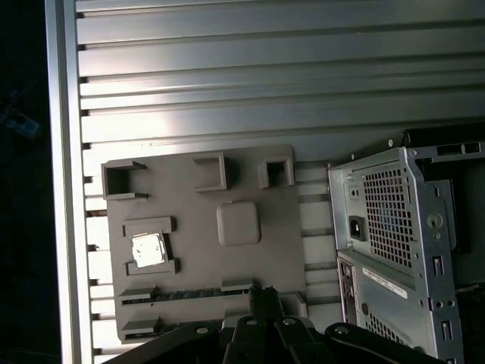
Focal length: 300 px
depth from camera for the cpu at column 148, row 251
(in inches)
Roughly 13.0 inches
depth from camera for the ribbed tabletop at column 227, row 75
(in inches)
Roughly 14.0 inches
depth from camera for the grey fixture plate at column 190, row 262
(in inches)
Roughly 13.4 inches
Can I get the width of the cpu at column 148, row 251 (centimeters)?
Roughly 3.5 centimeters
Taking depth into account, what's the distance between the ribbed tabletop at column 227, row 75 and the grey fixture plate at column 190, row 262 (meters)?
Roughly 0.223 meters
